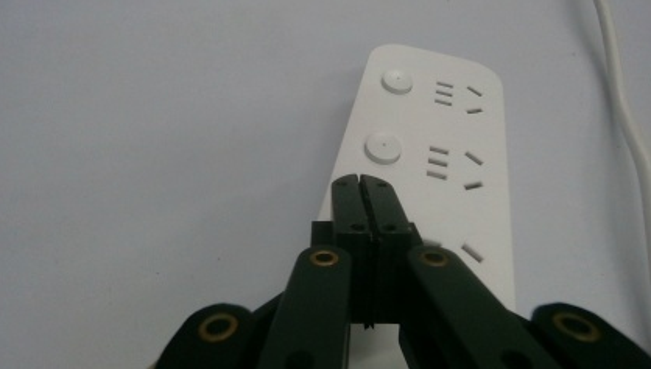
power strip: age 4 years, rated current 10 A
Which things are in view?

Power strip, white cable, dark gripper, pale surface

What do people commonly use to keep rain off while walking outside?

An umbrella

How far is the power strip located at 449,145 from me, looking through this camera? No need to be exact.

138 millimetres

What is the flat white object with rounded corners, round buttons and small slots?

It is a power strip with several sockets and switches.

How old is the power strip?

4 years

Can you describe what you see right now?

A dark gripper reaches over a white power strip lying on a plain pale surface, with a white cable off to the right.

From where this photo was taken, how far away is the spot at pixel 496,206? No need to be exact.

123 millimetres

